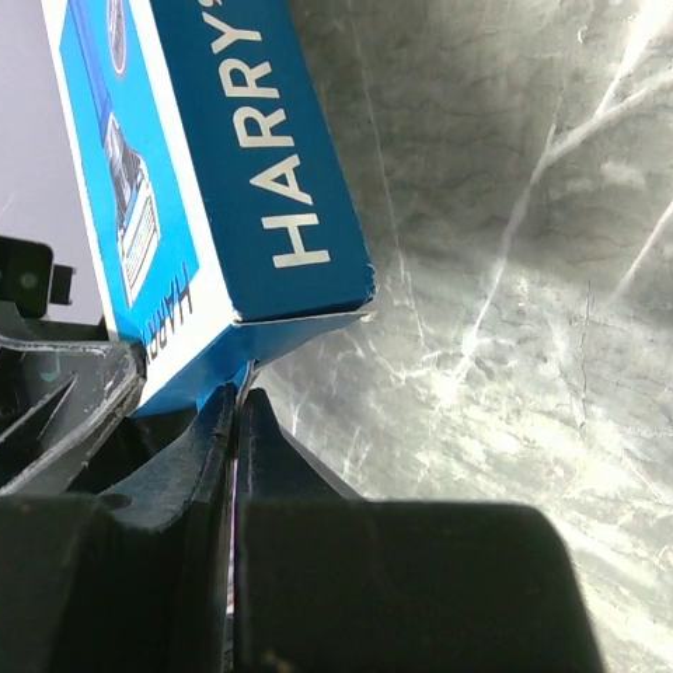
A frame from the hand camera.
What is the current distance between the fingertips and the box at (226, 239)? Looks like 57 mm.
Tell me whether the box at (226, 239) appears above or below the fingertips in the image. The box at (226, 239) appears above the fingertips in the image.
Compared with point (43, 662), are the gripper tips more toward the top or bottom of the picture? The gripper tips are nearer the top of the picture than point (43, 662).
